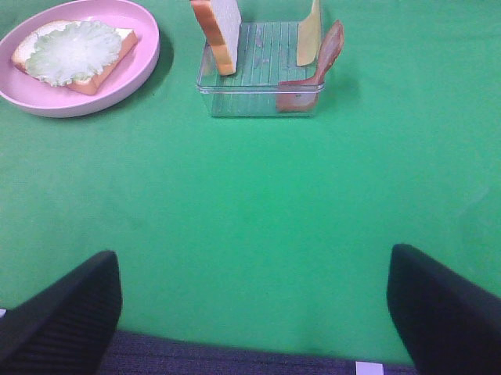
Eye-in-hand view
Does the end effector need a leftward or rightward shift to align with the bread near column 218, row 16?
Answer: Left.
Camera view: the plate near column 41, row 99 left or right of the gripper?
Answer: Left.
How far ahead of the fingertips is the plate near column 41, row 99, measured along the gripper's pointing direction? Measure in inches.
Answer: 14.5 in.
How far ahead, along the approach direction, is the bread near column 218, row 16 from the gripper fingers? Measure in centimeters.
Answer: 35.1 cm.
